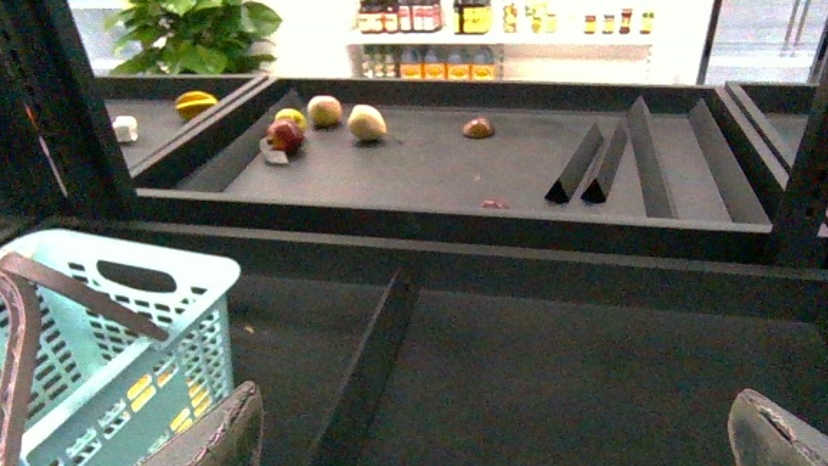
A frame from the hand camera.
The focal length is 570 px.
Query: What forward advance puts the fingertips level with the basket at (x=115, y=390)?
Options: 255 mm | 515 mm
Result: 255 mm
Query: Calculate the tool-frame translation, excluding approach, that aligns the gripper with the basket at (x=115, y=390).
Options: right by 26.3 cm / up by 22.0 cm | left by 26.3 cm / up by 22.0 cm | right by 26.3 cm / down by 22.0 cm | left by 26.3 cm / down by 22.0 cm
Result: left by 26.3 cm / down by 22.0 cm
